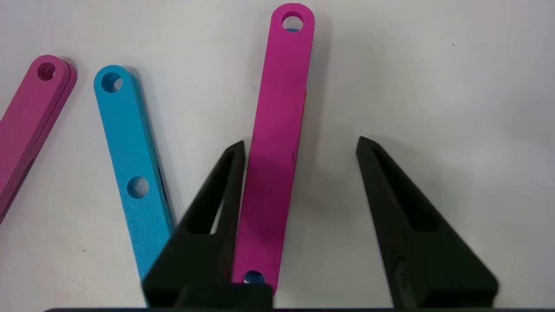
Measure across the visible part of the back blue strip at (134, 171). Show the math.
Real span ≈ 1.9 cm
Edge pixels: (115, 176), (159, 166)
Span in the image = √((159 - 115)² + (176 - 166)²) = 45 px
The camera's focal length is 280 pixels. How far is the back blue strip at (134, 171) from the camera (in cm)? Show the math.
Distance from the camera = focal length · real span / span in the image = 280 · 1.9 / 45 = 11.8 cm
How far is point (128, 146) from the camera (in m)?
0.13
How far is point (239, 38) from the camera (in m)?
0.14
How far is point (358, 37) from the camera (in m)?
0.13
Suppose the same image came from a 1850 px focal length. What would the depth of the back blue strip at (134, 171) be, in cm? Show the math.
Distance from the camera = focal length · real span / span in the image = 1850 · 1.9 / 45 = 78.1 cm
